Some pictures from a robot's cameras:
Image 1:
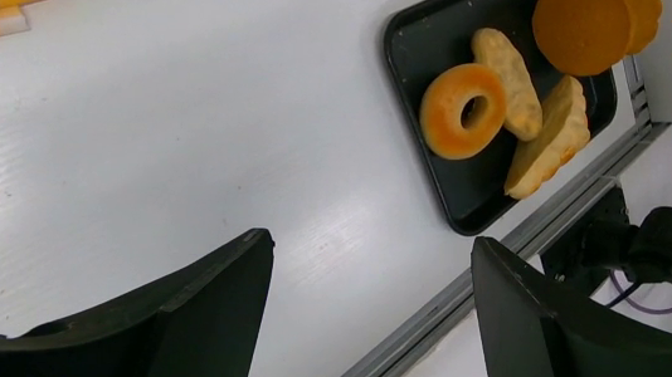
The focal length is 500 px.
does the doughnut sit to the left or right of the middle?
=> Right
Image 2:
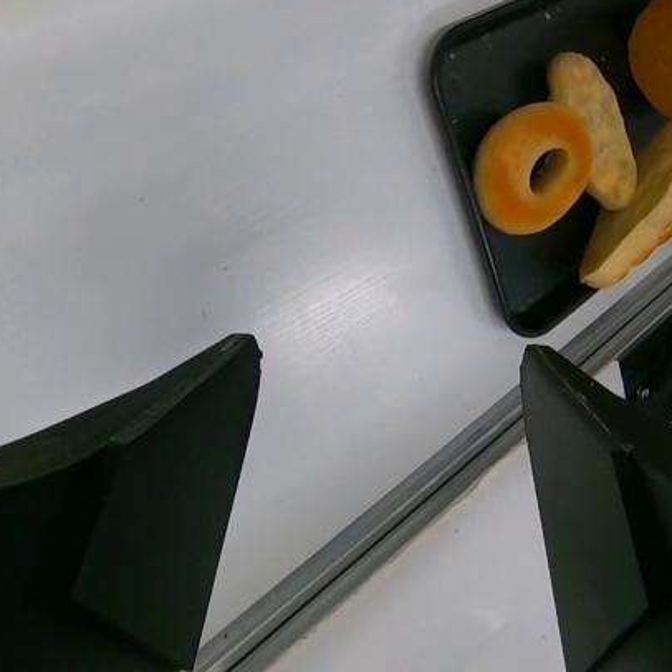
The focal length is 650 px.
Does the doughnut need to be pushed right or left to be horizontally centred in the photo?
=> Left
